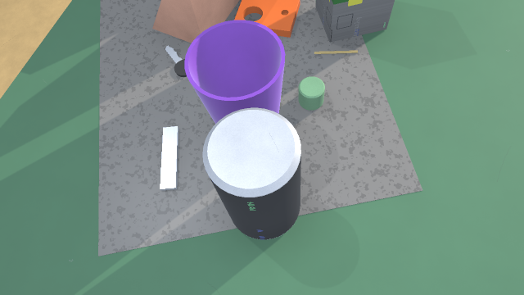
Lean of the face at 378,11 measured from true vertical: 0 deg
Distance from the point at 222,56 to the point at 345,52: 0.159 m
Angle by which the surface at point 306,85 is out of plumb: 90 deg
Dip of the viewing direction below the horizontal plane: 63 deg
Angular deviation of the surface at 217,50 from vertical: 6 deg
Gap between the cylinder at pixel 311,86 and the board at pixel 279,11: 0.076 m
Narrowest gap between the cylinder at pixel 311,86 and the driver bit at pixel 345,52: 0.047 m
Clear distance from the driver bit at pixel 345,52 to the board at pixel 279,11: 0.035 m
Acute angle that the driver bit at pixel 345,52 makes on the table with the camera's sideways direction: 2 deg
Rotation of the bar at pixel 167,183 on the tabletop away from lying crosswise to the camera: 86 deg
